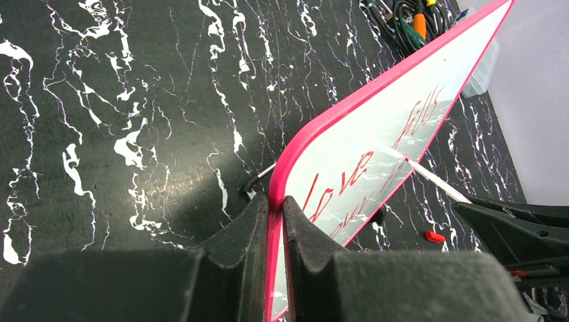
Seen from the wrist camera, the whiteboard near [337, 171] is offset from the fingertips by 3.9cm right.
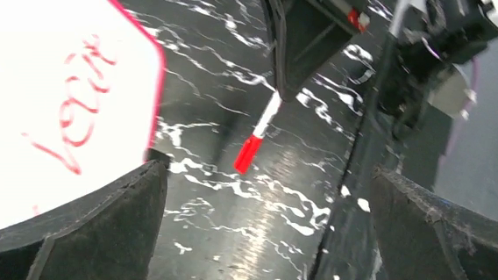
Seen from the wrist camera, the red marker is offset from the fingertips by 1.9cm left.
